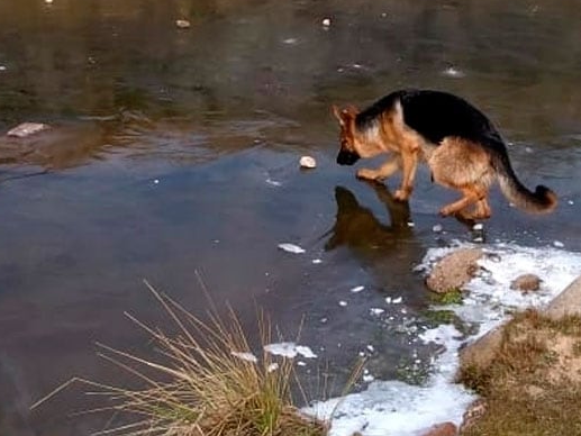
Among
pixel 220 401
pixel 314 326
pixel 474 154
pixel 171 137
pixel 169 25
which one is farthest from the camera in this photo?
pixel 169 25

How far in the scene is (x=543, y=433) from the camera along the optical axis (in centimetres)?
393

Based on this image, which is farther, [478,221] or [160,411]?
[478,221]

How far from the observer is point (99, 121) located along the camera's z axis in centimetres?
865

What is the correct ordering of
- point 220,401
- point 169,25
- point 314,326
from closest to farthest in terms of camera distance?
point 220,401, point 314,326, point 169,25

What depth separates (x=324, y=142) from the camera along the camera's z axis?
8.49 metres

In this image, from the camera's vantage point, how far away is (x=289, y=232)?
265 inches

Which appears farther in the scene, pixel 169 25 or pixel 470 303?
pixel 169 25

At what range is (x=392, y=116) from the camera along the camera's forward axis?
24.5 ft

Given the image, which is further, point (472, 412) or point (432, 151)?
point (432, 151)

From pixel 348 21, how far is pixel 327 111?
4208 mm

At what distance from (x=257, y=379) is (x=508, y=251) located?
2817 mm

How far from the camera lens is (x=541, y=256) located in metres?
6.21

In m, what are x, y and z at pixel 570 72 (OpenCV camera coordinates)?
(3.05, -1.59, 10.78)

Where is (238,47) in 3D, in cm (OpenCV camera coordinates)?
(-59, -194, 1147)

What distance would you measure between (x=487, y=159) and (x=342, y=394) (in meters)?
2.78

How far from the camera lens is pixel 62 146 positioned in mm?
8033

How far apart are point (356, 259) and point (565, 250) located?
1373 millimetres

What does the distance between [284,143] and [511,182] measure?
229 cm

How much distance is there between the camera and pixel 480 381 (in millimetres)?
4667

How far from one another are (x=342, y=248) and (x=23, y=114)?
11.8ft

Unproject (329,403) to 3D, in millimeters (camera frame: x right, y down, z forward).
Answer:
(181, 856, 4606)

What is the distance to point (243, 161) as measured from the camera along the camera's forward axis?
312 inches
